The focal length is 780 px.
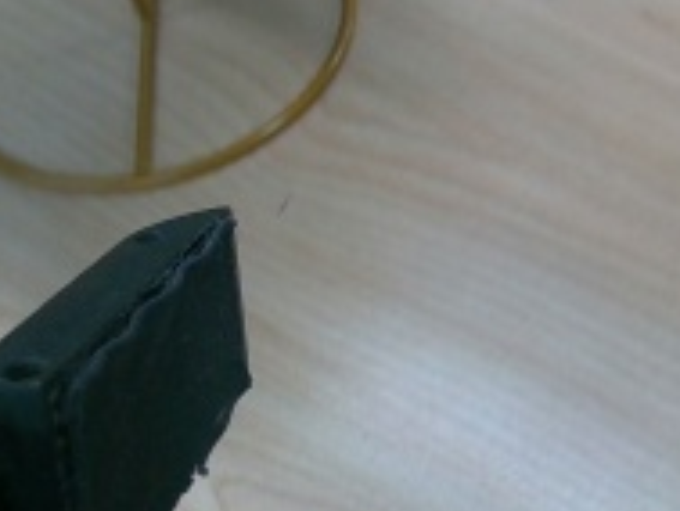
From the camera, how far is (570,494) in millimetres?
211

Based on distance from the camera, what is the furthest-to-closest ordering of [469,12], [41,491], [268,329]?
[469,12]
[268,329]
[41,491]

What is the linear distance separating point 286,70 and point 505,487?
0.551 ft

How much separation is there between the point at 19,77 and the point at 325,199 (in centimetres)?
12.8

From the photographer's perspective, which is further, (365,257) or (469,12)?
(469,12)

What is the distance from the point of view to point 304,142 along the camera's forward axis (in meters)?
0.278

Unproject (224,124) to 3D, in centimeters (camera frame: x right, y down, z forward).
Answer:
(-3.9, -4.7, 28.7)

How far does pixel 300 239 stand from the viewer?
0.856ft

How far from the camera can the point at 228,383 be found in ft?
0.318

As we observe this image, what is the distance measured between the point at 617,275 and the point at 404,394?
0.249ft

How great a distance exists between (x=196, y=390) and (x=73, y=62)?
0.824 feet

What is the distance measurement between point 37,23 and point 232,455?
7.52 inches

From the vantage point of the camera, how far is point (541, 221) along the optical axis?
9.86 inches

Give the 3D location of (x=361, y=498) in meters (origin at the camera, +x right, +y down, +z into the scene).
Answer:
(0.007, 0.066, 0.220)

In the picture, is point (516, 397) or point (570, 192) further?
point (570, 192)

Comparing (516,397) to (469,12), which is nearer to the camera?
(516,397)

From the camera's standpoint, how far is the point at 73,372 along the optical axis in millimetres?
69

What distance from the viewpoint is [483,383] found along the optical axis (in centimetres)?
22.9

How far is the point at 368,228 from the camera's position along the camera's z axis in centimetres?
25.9

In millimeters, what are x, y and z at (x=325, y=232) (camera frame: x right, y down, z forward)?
(-4, -8, 261)

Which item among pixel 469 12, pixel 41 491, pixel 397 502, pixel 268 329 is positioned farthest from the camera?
pixel 469 12

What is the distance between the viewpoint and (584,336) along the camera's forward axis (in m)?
0.230

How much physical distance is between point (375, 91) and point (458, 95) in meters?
0.030
